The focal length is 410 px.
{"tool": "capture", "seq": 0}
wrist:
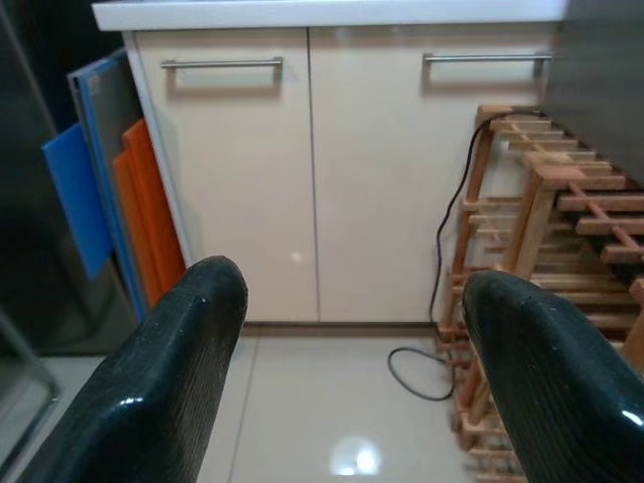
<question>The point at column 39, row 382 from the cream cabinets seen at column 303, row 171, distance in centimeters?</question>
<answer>80.7 cm</answer>
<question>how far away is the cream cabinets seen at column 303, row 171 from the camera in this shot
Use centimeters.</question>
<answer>76.3 cm</answer>
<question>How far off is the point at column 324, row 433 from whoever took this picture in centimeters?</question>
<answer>87.2 cm</answer>
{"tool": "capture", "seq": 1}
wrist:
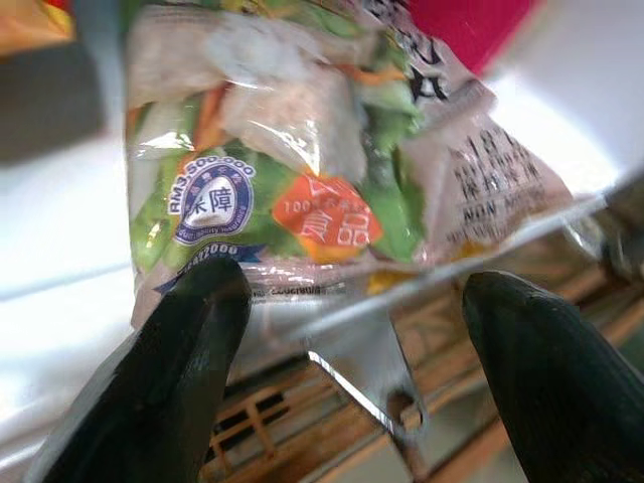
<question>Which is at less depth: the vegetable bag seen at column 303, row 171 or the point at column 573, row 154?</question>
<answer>the vegetable bag seen at column 303, row 171</answer>
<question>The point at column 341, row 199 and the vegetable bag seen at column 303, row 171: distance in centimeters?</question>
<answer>1.4 cm</answer>
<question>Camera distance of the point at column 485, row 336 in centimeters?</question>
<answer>9.2 cm</answer>
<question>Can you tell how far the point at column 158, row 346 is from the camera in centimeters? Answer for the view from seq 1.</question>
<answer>6.4 cm</answer>
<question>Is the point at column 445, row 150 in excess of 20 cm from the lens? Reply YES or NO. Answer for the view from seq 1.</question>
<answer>NO</answer>
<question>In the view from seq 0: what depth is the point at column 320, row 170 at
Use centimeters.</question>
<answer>76.1 cm</answer>
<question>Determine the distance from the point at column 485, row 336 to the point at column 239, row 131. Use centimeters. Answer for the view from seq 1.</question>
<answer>8.2 cm</answer>
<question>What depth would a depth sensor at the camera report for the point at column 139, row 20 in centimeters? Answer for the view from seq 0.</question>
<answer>61.9 cm</answer>
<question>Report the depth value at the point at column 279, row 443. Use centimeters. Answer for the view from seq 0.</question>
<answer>85.8 cm</answer>
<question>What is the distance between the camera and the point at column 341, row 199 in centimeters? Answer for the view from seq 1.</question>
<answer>11.7 cm</answer>
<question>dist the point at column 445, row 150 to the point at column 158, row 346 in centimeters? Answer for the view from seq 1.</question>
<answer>10.7 cm</answer>
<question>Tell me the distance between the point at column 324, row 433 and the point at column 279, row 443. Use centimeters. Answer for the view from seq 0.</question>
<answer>9.8 cm</answer>
